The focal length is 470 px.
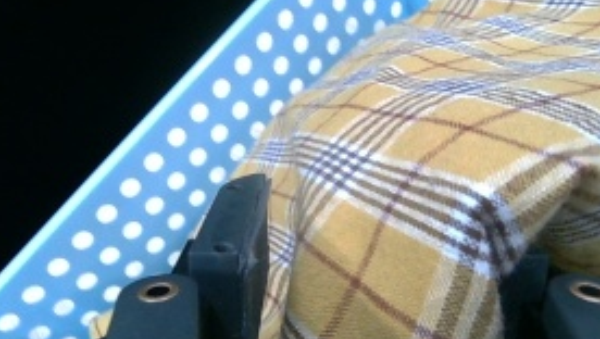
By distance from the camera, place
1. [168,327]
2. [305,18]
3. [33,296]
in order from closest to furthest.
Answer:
1. [168,327]
2. [33,296]
3. [305,18]

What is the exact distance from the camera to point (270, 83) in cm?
23.4

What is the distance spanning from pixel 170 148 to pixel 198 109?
2.2 cm

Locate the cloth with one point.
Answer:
(496, 116)

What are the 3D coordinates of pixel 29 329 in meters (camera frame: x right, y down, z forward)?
(-0.118, 0.070, 0.204)

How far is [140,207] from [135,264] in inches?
1.16

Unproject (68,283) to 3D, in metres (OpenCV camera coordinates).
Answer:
(-0.102, 0.050, 0.207)

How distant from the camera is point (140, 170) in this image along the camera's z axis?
20.9cm

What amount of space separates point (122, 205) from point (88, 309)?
5.3 centimetres

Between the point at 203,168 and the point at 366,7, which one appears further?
the point at 366,7

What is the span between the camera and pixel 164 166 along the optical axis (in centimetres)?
21.6

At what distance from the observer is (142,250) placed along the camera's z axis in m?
0.223

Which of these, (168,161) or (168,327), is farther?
(168,161)

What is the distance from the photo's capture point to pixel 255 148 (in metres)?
0.235

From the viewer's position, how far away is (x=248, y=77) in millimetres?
226

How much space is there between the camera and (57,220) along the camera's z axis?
0.198 metres

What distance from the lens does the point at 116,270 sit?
21.9 cm
